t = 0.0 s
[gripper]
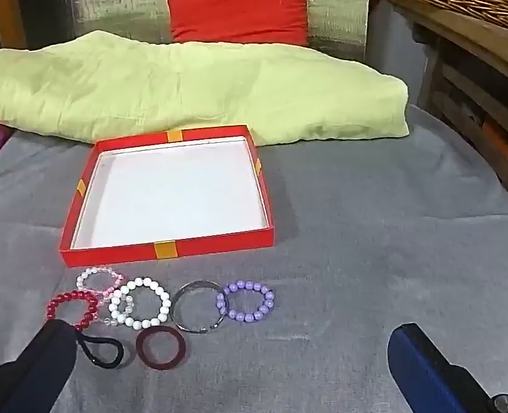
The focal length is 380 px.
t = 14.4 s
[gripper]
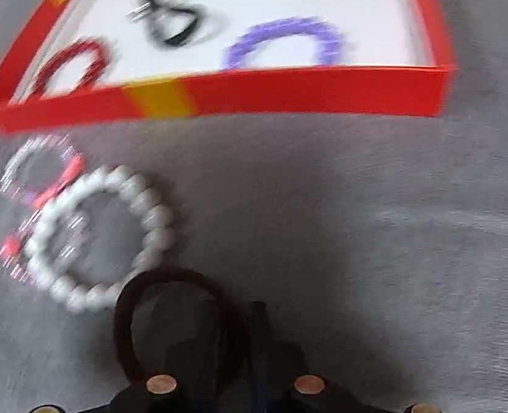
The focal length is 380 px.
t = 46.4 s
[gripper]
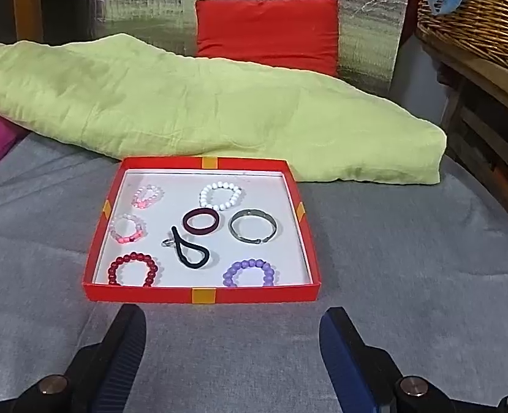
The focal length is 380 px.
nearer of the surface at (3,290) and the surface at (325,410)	the surface at (325,410)
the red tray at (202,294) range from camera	396 mm
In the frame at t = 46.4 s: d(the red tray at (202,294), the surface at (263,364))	101 mm
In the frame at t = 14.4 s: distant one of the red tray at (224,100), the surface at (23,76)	the surface at (23,76)
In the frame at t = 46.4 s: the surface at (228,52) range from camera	1005 mm
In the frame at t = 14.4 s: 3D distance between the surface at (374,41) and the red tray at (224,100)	88 mm
